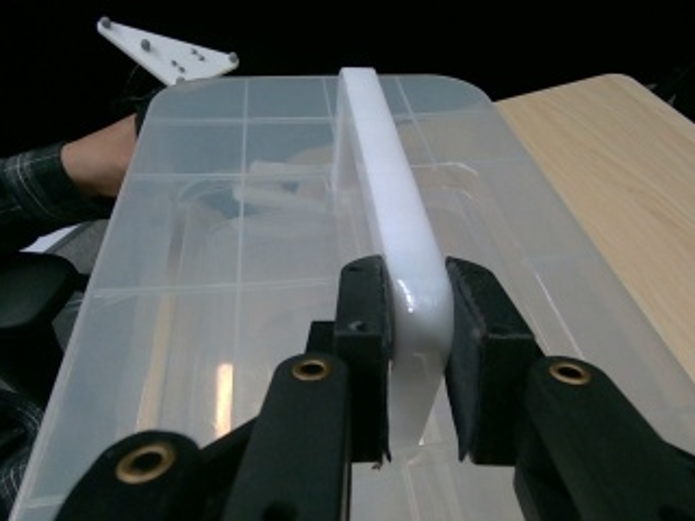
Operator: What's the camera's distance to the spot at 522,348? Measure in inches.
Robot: 2.9 inches
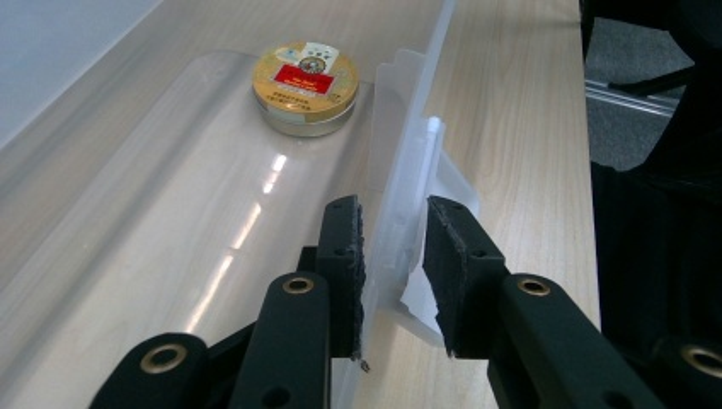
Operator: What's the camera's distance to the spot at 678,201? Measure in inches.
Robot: 12.8 inches
